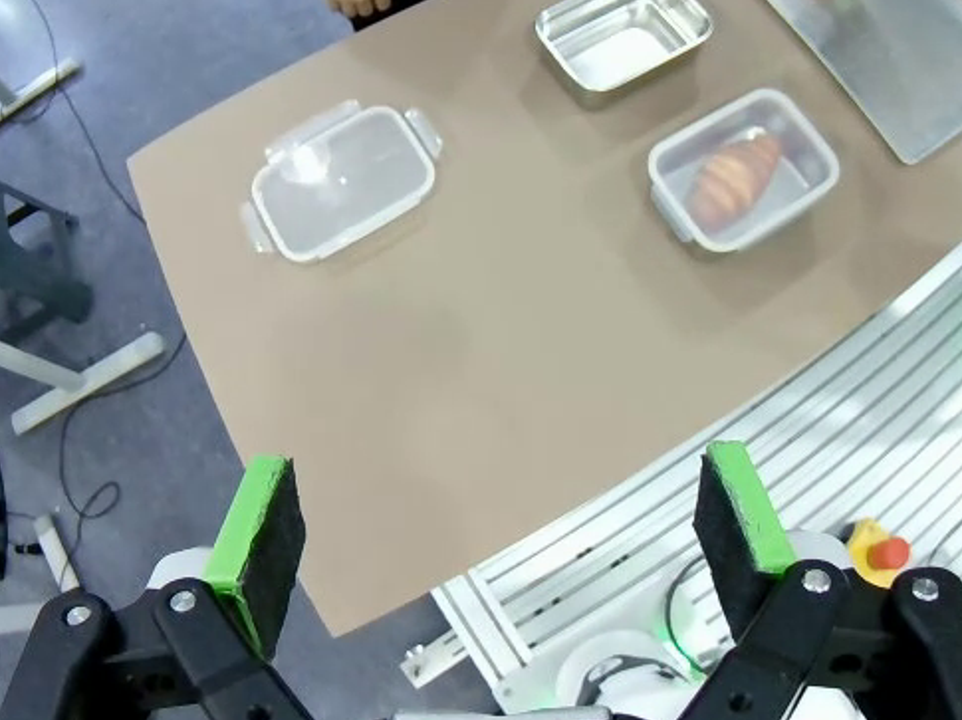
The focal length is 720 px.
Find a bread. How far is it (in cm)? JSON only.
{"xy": [734, 177], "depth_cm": 72.1}
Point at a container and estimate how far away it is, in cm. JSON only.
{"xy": [806, 173], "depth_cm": 73.9}
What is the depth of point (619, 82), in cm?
74.2
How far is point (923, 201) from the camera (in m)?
0.749
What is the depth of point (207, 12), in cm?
195.3
